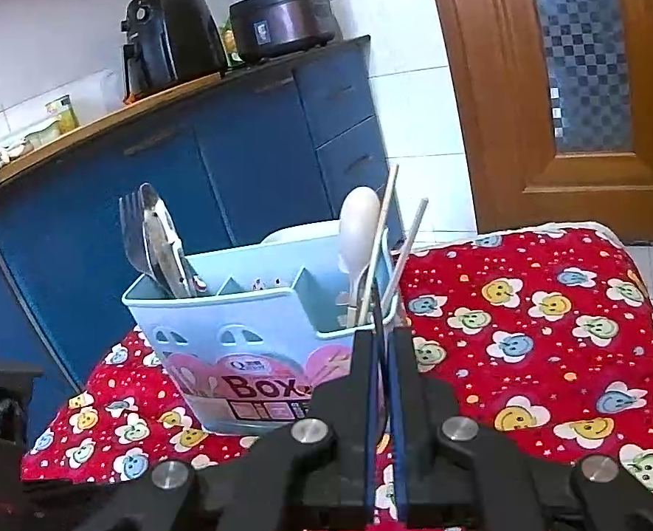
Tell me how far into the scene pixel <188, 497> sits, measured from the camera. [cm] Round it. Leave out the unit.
7
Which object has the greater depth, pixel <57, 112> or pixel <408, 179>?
pixel <408, 179>
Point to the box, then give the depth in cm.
<244, 348>, 28 centimetres
